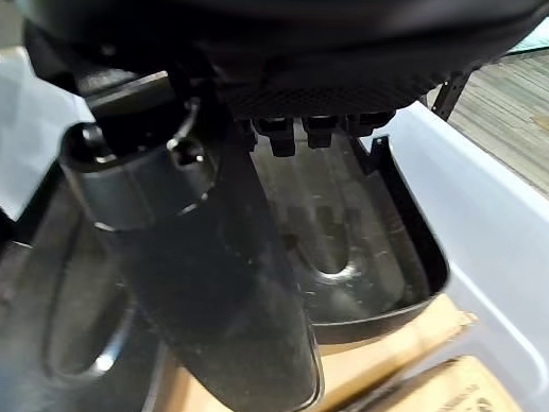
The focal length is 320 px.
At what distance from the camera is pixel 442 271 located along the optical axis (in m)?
0.20

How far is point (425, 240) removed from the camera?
221mm

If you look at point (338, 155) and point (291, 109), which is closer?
point (291, 109)

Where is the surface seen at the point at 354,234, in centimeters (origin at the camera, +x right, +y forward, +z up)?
(6.0, 23.5, -2.1)

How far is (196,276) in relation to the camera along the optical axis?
64mm

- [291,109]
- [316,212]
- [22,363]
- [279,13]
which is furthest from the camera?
[316,212]

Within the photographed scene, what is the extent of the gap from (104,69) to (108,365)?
0.17 meters

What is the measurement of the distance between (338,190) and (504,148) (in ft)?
4.27

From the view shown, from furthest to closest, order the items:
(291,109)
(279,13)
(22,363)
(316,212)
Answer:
(316,212), (22,363), (291,109), (279,13)

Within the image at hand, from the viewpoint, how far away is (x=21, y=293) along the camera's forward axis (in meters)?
0.21

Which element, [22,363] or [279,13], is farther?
[22,363]

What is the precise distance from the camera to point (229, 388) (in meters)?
0.08

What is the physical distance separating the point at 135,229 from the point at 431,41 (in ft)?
0.19

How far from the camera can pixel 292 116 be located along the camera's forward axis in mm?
74

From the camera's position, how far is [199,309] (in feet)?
0.22

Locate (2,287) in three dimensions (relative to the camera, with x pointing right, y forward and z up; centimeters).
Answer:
(-17.8, 21.6, -5.4)

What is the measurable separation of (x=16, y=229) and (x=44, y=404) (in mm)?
132

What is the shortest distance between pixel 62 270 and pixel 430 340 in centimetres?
24.9

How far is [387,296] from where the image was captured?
7.94 inches

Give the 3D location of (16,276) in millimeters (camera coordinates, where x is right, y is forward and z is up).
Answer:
(-173, 222, -48)

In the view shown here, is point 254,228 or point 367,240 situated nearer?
point 254,228

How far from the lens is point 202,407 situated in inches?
6.59

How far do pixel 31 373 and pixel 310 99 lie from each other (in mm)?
209
